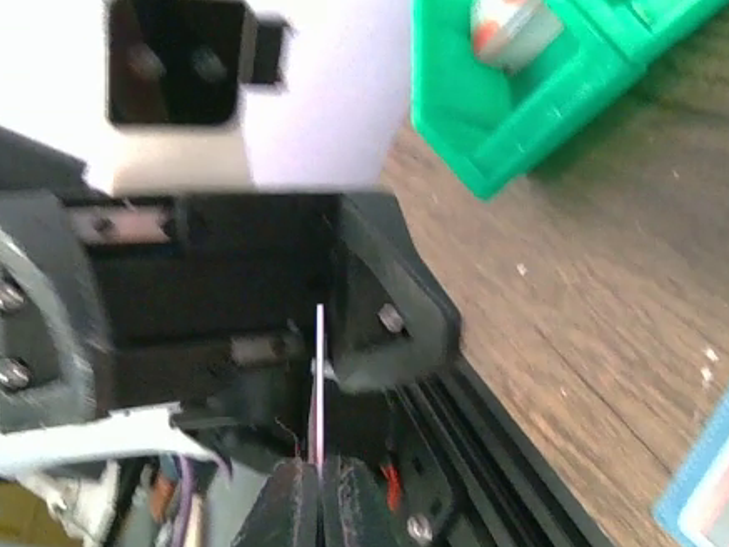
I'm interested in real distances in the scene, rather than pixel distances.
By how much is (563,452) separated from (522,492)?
0.036m

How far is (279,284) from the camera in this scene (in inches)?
8.63

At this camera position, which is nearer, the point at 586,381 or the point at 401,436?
the point at 586,381

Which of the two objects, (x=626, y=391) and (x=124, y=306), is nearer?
(x=124, y=306)

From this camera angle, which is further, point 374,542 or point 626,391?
point 626,391

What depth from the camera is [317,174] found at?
70.5 centimetres

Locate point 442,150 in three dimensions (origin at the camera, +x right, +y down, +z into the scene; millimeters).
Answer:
(48, -76, 407)

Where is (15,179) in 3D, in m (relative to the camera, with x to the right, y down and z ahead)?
(-0.136, -0.037, 0.242)

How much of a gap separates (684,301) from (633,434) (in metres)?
0.063

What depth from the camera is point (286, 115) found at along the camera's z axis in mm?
667

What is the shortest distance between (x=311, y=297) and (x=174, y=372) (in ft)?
0.177

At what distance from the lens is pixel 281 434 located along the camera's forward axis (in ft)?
1.289

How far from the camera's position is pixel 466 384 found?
423 mm

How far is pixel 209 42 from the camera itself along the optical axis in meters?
0.185

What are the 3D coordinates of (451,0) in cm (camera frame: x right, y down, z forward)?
(6.3, -20.0, 47.8)

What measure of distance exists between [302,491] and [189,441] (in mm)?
348

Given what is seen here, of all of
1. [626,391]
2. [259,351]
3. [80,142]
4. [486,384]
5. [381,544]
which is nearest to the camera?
[381,544]

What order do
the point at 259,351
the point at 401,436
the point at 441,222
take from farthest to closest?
1. the point at 441,222
2. the point at 401,436
3. the point at 259,351

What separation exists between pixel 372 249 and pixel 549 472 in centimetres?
20.6

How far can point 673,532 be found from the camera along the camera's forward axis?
0.255 meters

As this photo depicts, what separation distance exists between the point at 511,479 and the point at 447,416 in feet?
0.246

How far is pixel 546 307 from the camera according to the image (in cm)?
37.3

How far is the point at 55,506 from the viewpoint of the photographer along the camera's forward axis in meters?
1.286
